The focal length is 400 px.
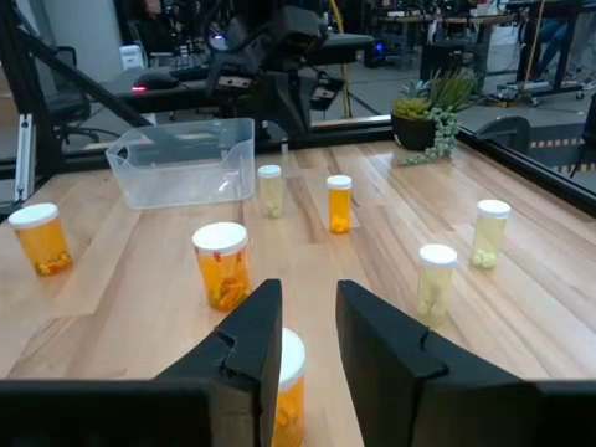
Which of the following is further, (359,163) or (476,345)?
(359,163)

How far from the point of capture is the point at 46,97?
660mm

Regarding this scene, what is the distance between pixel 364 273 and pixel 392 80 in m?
4.419

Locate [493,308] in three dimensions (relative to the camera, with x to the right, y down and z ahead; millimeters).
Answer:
(161, 70, 339)

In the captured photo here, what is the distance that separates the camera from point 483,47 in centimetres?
444.2

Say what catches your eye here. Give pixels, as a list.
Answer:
- white-capped amber bottle (286, 366)

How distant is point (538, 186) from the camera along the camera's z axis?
1.781 ft

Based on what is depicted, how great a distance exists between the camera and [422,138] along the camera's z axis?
667 mm

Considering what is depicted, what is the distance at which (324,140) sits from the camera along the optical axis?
74.0 cm

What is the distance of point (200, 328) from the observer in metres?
0.330

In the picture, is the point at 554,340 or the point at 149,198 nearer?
the point at 554,340

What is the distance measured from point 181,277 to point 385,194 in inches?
11.45

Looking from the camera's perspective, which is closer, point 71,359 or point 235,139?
point 71,359

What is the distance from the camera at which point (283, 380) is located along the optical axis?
199 mm

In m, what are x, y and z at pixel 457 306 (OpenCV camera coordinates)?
(0.133, 0.069, 0.343)

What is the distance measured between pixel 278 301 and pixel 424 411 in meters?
0.040

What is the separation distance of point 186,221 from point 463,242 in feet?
1.057

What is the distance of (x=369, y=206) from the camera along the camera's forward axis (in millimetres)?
516
